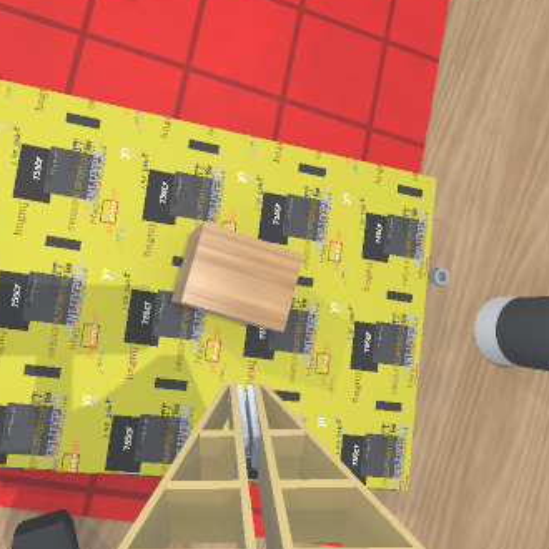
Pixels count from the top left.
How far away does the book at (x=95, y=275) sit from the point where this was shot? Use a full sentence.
The scene depth at the book at (x=95, y=275) is 18.1 cm.
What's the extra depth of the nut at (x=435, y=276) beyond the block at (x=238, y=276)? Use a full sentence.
Relative to the camera, the nut at (x=435, y=276) is deeper than the block at (x=238, y=276) by 9.8 cm.
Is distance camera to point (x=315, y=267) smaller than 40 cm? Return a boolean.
True
